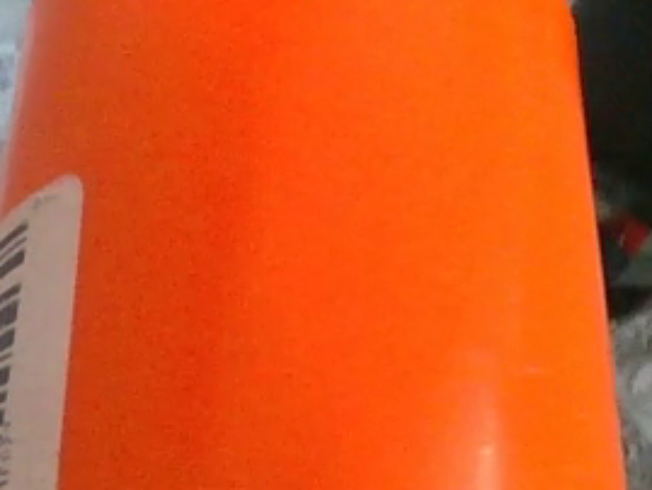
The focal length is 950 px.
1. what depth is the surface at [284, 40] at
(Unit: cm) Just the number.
6.5
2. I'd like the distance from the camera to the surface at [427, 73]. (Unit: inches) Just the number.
2.6
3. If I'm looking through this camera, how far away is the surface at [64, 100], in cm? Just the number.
6.9
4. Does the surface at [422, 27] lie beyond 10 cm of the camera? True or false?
false
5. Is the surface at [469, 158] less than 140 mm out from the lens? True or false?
true
